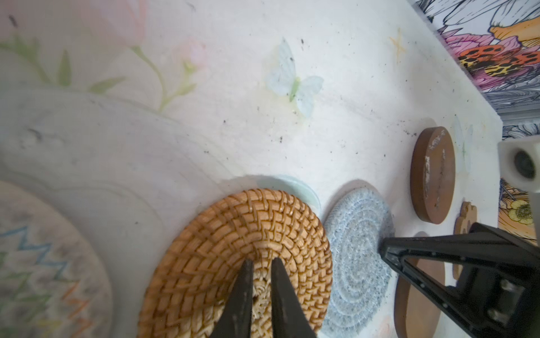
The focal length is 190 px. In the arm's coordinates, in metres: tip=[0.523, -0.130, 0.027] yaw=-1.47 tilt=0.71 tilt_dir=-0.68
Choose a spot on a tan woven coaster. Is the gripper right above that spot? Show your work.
Tan woven coaster: pixel (239, 251)
Spot straight below the gripper: (257, 268)
Gap right in the picture ≈ -0.009 m
Gap up in the picture ≈ 0.010 m
Picture right, in the arm's axes = (cos(yaw), sin(yaw)) = (cos(-1.47), sin(-1.47)) = (0.101, -0.995)
Picture up, in the arm's axes = (-sin(yaw), cos(yaw)) = (0.995, 0.101)
Move = gap right × picture right + gap up × picture up = -0.009 × (0.101, -0.995) + 0.010 × (0.995, 0.101) = (0.009, 0.010) m
New position = tip + move = (0.523, -0.130) + (0.009, 0.010) = (0.532, -0.120) m
Length of the move = √(0.009² + 0.010²) = 0.013 m
Lined up (within 0.02 m)? 0.013 < 0.02, so yes
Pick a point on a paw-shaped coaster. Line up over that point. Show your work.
Paw-shaped coaster: pixel (466, 219)
Spot straight below the gripper: (257, 268)
Gap right in the picture ≈ 0.391 m
Gap up in the picture ≈ -0.031 m (measured parallel to the ground, though from here the point appears above the landing spot)
Picture right, in the arm's axes = (cos(yaw), sin(yaw)) = (cos(-1.47), sin(-1.47)) = (0.101, -0.995)
Picture up, in the arm's axes = (-sin(yaw), cos(yaw)) = (0.995, 0.101)
Move = gap right × picture right + gap up × picture up = 0.391 × (0.101, -0.995) + (-0.031) × (0.995, 0.101) = (0.009, -0.392) m
New position = tip + move = (0.523, -0.130) + (0.009, -0.392) = (0.532, -0.522) m
Length of the move = √(0.009² + (-0.392)²) = 0.392 m
Lined up to begin with (within 0.02 m)? 0.392 ≥ 0.02, so no
